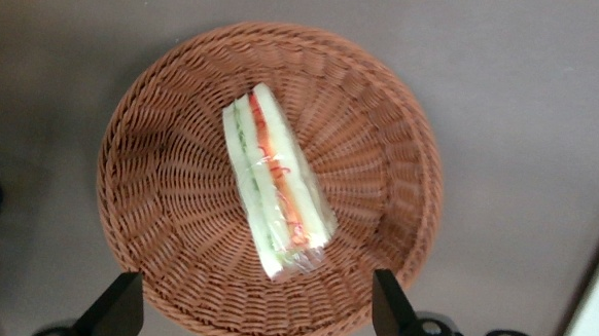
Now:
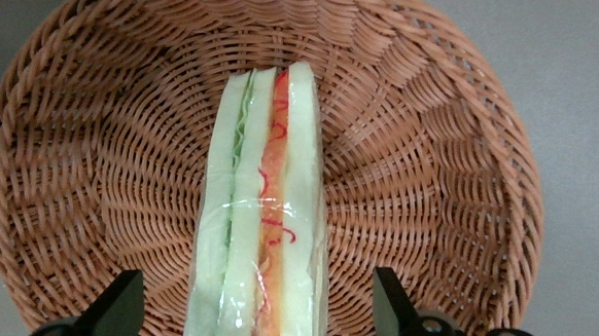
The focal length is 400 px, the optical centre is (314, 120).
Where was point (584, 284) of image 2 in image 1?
[488, 147]
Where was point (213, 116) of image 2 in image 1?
[221, 136]
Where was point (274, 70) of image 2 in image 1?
[246, 95]
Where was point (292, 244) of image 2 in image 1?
[289, 173]
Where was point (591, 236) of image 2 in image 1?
[477, 117]
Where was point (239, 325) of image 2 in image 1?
[279, 222]
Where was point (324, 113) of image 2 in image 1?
[285, 108]
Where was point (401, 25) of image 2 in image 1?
[302, 42]
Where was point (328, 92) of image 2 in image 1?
[283, 96]
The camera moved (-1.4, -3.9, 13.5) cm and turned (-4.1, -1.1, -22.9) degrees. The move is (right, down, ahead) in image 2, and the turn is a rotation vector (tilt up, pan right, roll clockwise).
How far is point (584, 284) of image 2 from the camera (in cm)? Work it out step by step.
Match in image 1: (488, 147)
Lens distortion: small
Corrected for the turn = (488, 147) rotated by (4.1, 1.1, 22.9) degrees = (477, 186)
Shift in x = 477 - 584 = -107 px
Pixels from centre = 477 - 314 = 163 px
Depth = (focal length * move right - pixels from centre * move ahead) / shift = (400 * (-1.4) - 163 * 13.5) / (-107) = (-560 - 2200.5) / (-107) = -2760.5 / (-107) = 25.8 cm
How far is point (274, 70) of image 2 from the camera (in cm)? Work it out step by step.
Match in image 1: (246, 95)
Lens distortion: small
Corrected for the turn = (246, 95) rotated by (4.1, 1.1, 22.9) degrees = (274, 44)
Shift in y = 44 - 70 = -26 px
Pixels from centre = 44 - 120 = -76 px
Depth = (focal length * move down - pixels from centre * move ahead) / shift = (400 * (-3.9) - (-76) * 13.5) / (-26) = (-1560 - (-1026)) / (-26) = -534 / (-26) = 20.5 cm
